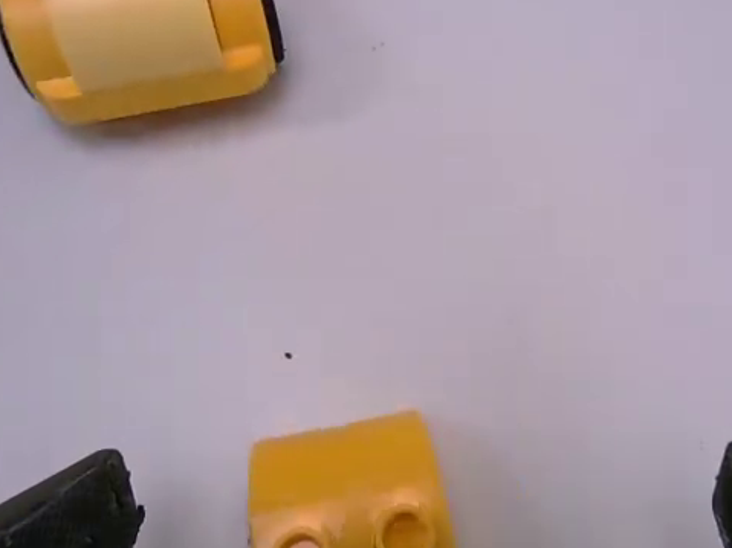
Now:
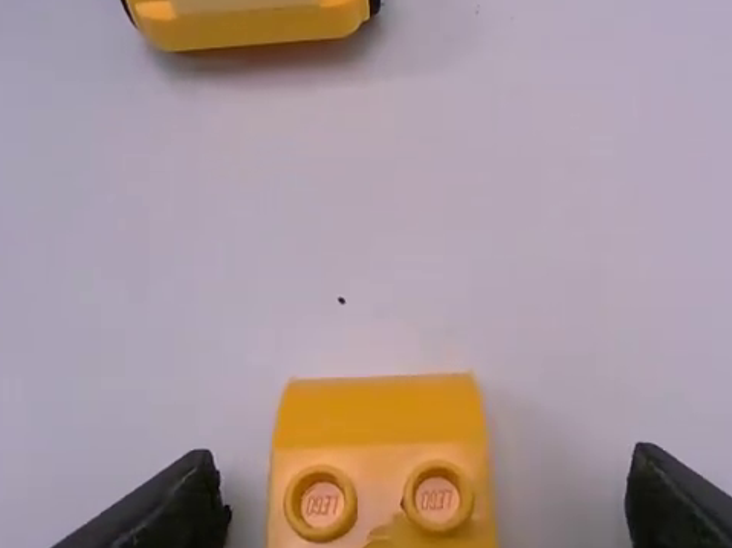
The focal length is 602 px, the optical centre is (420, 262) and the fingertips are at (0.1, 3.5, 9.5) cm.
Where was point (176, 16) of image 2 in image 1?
[80, 92]
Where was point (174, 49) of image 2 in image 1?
[79, 122]
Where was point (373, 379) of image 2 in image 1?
[331, 431]
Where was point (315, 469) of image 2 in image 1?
[294, 531]
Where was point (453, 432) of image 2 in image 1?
[410, 473]
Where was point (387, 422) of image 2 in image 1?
[351, 474]
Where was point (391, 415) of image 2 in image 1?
[354, 468]
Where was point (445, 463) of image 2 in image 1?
[408, 505]
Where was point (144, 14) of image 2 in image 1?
[45, 92]
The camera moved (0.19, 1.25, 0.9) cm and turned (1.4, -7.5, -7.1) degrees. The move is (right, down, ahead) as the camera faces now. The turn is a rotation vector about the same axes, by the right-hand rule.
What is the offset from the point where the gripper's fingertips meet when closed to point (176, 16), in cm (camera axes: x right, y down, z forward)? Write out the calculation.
Same point in image 1: (80, 92)
Lens distortion: small
With the camera's turn undone = (80, 92) rotated by (-1.4, 7.5, 7.1) degrees = (200, 84)
Shift in y = 84 - 16 = 68 px
Pixels from centre = 84 - 262 = -178 px
Depth = (focal length * move down - pixels from centre * move ahead) / shift = (602 * 1.25 - (-178) * 0.9) / 68 = (752.5 - (-160.2)) / 68 = 912.7 / 68 = 13.4 cm
Right of the camera = (x - centre x) * depth / focal length = (176 - 420) * 13.4 / 602 = -5.4 cm
Down from the camera = (y - centre y) * depth / focal length = (16 - 262) * 13.4 / 602 = -5.5 cm
Offset = (right, down, depth) - fingertips = (-5.4, -5.5, 13.4) - (0.1, 3.5, 9.5) = (-5.5, -9.0, 3.9) cm
Between the fingers? no
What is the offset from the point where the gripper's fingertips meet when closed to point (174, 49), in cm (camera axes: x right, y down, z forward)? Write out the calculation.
Same point in image 1: (79, 122)
Lens distortion: small
With the camera's turn undone = (79, 122) rotated by (-1.4, 7.5, 7.1) degrees = (195, 112)
Shift in y = 112 - 49 = 63 px
Pixels from centre = 112 - 262 = -150 px
Depth = (focal length * move down - pixels from centre * move ahead) / shift = (602 * 1.25 - (-150) * 0.9) / 63 = (752.5 - (-135)) / 63 = 887.5 / 63 = 14.1 cm
Right of the camera = (x - centre x) * depth / focal length = (174 - 420) * 14.1 / 602 = -5.8 cm
Down from the camera = (y - centre y) * depth / focal length = (49 - 262) * 14.1 / 602 = -5.0 cm
Offset = (right, down, depth) - fingertips = (-5.8, -5.0, 14.1) - (0.1, 3.5, 9.5) = (-5.9, -8.5, 4.6) cm
Between the fingers? no
